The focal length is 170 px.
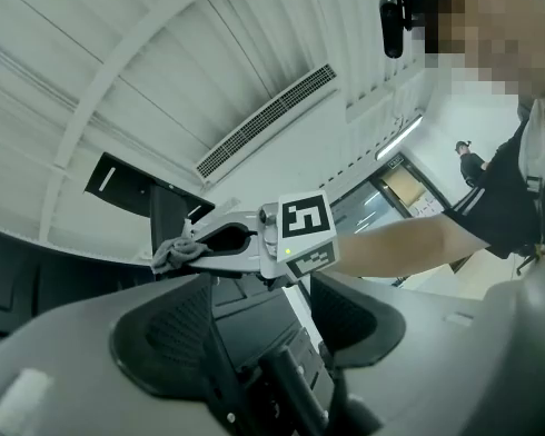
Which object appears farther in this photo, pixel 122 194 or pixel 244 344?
pixel 244 344

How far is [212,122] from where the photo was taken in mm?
1231

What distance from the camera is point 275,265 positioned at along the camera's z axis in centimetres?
19.4

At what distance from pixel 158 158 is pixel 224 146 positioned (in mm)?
636

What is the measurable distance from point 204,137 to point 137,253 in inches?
74.82

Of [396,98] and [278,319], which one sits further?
[396,98]

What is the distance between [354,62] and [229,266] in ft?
7.070

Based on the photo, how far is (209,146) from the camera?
1421 millimetres

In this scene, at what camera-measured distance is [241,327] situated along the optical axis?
366mm

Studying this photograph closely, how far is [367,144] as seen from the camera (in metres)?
2.836

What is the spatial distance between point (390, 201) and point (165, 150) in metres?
4.043

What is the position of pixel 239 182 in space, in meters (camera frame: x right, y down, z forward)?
(-0.326, -0.346, 1.618)

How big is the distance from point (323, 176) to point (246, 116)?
2.153m

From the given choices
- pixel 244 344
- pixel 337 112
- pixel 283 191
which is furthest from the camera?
pixel 283 191

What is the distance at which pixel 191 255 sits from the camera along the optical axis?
193 mm

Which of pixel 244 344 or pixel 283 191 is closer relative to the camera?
pixel 244 344

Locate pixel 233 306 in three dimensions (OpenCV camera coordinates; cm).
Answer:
(-9.4, 22.0, 39.2)

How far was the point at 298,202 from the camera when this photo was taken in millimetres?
203

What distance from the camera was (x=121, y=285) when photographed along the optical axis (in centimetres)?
20.8

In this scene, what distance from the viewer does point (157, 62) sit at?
0.649m

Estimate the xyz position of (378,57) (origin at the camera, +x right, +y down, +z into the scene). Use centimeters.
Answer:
(127.4, -178.2, 123.4)

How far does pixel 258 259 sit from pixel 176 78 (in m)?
1.311

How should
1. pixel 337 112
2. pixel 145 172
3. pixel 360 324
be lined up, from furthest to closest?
pixel 337 112 → pixel 145 172 → pixel 360 324
